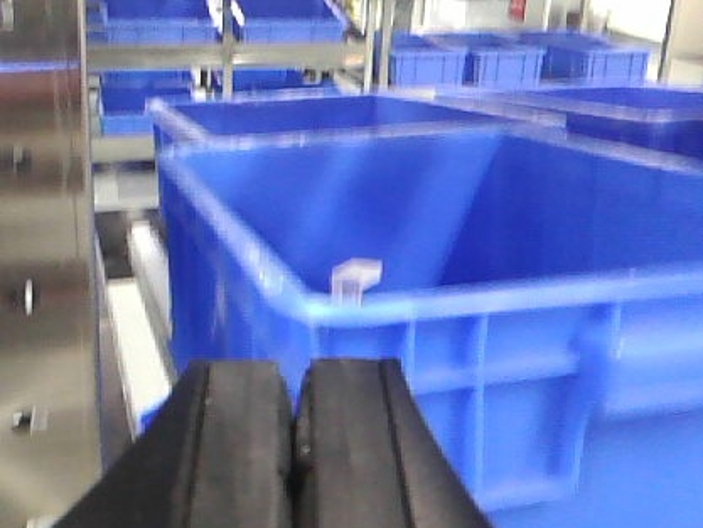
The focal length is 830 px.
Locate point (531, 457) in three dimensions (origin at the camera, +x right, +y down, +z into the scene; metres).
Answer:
(0.066, 0.071, 0.329)

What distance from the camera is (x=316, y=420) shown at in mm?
98

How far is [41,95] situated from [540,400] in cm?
20.6

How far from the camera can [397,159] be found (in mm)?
715

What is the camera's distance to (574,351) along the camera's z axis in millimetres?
317

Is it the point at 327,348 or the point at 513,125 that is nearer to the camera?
the point at 327,348

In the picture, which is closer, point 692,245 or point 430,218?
point 692,245

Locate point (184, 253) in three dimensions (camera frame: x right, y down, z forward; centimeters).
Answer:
(-10.5, -0.6, 52.2)

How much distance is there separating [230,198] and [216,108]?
1.129ft

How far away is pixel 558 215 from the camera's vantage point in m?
0.66

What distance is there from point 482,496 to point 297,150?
0.40 meters

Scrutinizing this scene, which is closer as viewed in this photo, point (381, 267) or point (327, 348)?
point (327, 348)

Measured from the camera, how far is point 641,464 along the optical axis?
349mm

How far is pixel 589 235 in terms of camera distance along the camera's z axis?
0.63 metres

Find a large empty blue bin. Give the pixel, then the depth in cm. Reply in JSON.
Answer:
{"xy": [466, 299], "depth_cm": 29.6}

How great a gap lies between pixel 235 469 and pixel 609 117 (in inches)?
33.72

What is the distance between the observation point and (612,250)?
607 mm

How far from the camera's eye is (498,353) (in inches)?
11.98
